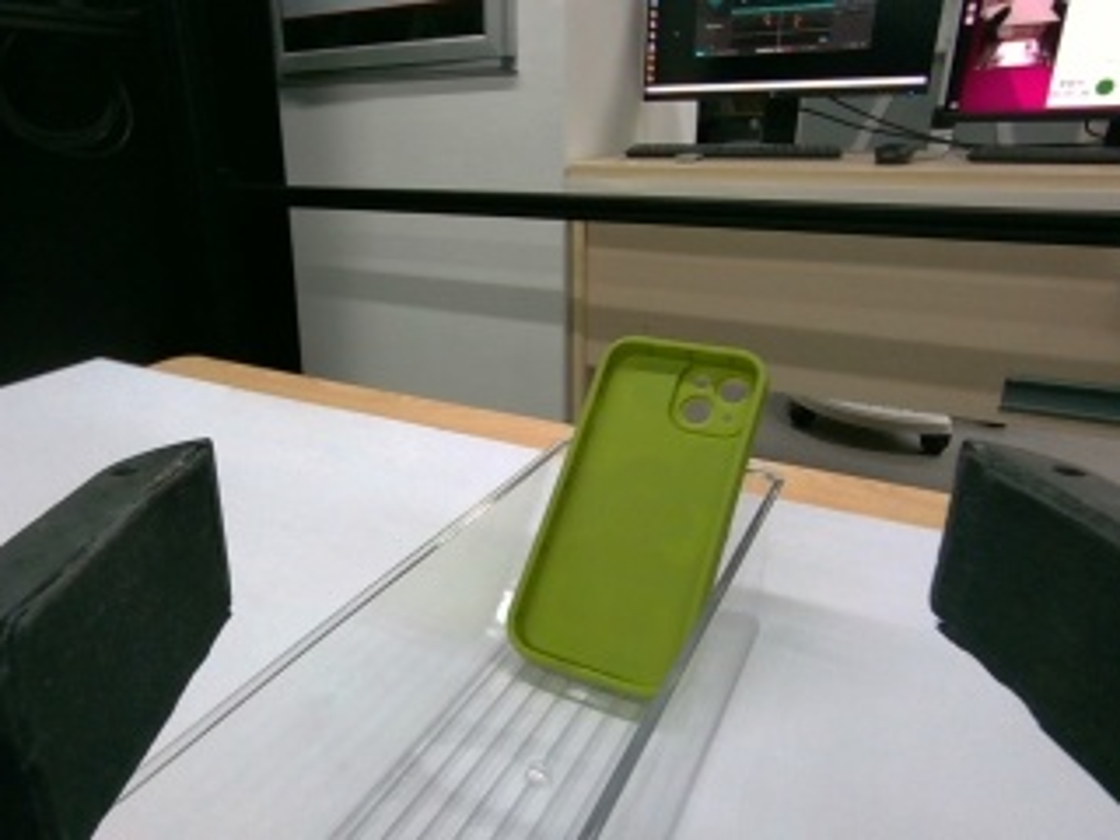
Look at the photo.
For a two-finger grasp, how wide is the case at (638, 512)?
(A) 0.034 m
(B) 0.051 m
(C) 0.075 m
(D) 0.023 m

(C) 0.075 m

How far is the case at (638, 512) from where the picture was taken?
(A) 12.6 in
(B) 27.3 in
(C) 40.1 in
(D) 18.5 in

(A) 12.6 in

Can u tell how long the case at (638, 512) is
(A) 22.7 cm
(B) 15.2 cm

(B) 15.2 cm

